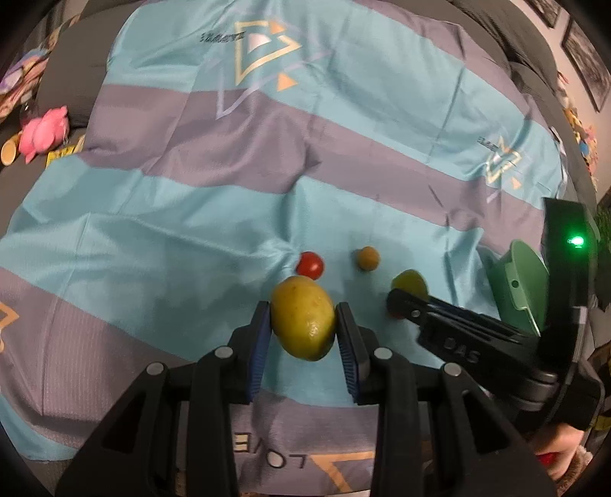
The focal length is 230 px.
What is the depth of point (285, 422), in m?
0.129
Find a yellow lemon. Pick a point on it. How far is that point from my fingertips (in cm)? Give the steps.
Where the fingertips would meet: at (305, 311), depth: about 13.1 cm
Yellow lemon: at (304, 321), depth: about 10.1 cm
Ahead = object depth - fingertip depth = 10.1 - 13.1 = -3.0 cm
Right of the fingertips: about -0.1 cm
Down from the fingertips: about -0.3 cm
Total distance = sqrt(ahead^2 + right^2 + down^2) = sqrt((-3.0)^2 + (-0.1)^2 + (-0.3)^2) = 3.0 cm
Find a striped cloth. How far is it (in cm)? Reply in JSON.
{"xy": [153, 229], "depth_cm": 18.4}
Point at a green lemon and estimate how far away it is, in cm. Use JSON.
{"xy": [409, 282], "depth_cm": 18.0}
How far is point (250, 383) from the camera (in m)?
0.067
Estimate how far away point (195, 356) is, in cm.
16.1
